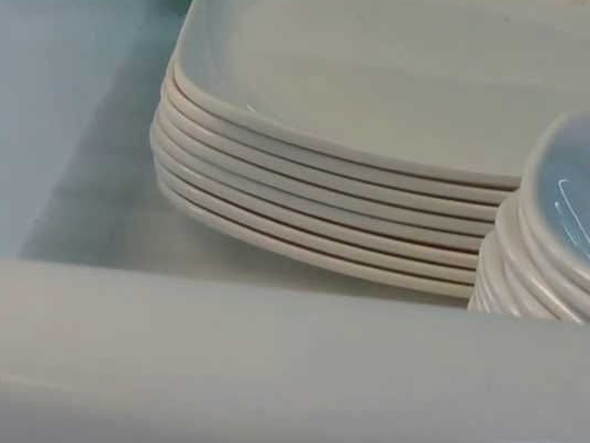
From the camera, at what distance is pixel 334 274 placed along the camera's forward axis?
0.384 meters

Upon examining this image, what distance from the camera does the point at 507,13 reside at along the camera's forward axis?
506mm

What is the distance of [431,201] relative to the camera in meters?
0.339

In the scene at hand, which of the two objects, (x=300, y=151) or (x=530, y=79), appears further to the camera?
(x=530, y=79)

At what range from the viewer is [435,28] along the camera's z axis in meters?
0.491

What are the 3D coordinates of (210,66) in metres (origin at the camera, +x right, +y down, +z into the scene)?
(-0.036, -0.067, 0.434)

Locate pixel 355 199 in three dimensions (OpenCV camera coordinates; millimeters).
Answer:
(21, -8, 345)

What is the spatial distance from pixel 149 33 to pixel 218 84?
14.9 cm

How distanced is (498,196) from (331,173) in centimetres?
5.8

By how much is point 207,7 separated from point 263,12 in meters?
0.031

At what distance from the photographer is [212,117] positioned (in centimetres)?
35.4

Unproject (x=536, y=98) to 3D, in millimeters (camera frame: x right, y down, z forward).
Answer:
(110, -56, 447)

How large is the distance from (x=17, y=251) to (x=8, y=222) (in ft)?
0.047

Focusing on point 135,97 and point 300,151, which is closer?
point 300,151

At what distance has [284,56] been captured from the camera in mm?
455

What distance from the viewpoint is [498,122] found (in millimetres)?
428

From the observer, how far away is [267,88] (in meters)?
0.431

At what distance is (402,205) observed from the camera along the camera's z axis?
34.4 centimetres

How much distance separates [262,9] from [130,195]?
0.389 ft

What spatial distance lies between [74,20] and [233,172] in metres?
0.140

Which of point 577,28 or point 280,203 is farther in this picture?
point 577,28
